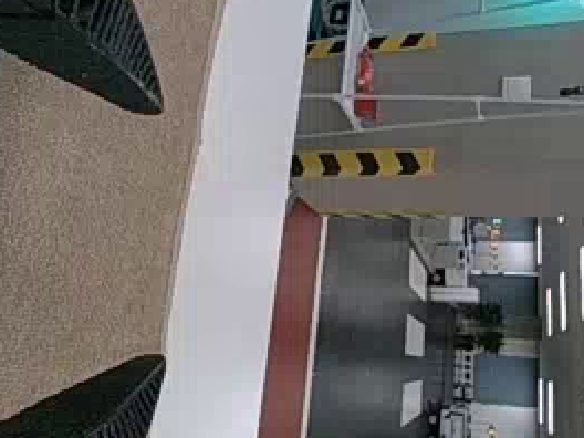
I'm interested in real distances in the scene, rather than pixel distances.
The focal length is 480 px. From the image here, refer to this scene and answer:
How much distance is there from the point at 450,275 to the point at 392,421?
13.392 feet

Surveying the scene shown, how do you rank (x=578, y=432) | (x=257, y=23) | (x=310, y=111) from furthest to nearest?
1. (x=578, y=432)
2. (x=310, y=111)
3. (x=257, y=23)

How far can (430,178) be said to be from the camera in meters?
2.28

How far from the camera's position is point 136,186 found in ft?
1.15

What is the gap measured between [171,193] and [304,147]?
6.664ft

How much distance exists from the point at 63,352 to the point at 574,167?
215.9cm

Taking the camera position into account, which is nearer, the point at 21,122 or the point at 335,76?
the point at 21,122

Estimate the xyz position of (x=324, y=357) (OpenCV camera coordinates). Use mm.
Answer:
(228, 958, 3297)

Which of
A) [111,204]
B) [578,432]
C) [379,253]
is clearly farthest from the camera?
[578,432]

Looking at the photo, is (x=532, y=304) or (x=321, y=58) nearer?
(x=321, y=58)

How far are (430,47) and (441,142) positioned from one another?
52.9 cm

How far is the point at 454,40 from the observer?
2.27m

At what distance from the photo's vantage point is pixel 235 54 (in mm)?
488

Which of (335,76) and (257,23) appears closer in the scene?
(257,23)

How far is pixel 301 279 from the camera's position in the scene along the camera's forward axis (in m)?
2.92

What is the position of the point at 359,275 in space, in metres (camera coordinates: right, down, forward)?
(0.594, 0.492, 4.133)

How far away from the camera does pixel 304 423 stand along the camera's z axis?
9.640ft

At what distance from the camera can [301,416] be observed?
2.91 metres

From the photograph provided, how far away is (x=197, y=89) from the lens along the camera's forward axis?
1.378 feet

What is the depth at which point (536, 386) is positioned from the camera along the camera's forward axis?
11.98 metres

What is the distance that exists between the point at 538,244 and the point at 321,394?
33.268 ft

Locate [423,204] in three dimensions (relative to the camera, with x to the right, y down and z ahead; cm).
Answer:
(74.2, -8.1, 263.5)

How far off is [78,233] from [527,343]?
46.571 feet
